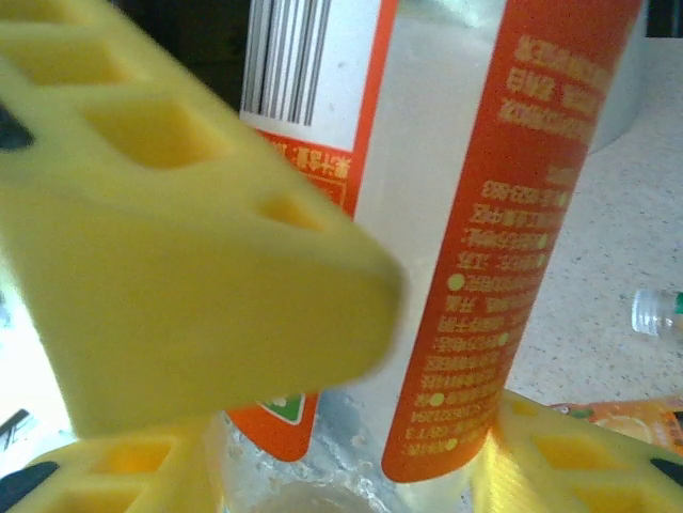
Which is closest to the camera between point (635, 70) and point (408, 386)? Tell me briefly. Point (408, 386), I think.
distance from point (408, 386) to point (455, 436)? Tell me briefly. Just about 14 mm.
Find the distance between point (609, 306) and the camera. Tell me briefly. I'd say 409 mm.
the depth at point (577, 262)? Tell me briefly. 455 mm.
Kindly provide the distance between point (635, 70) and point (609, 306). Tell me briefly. Somewhere around 325 mm.
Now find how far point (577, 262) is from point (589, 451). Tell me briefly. Roughly 446 mm in a straight line.
